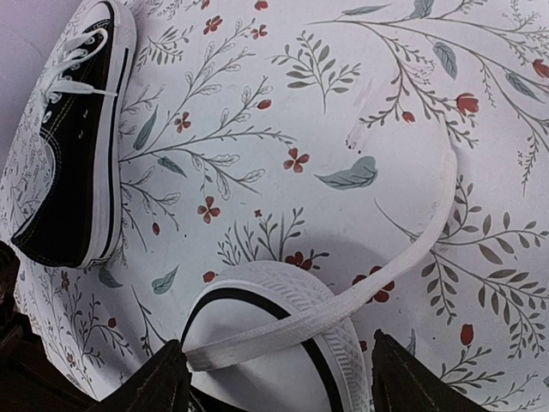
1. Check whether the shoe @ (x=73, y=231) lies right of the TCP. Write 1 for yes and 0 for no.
0
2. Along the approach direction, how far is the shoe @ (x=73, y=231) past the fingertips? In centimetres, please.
7.2cm
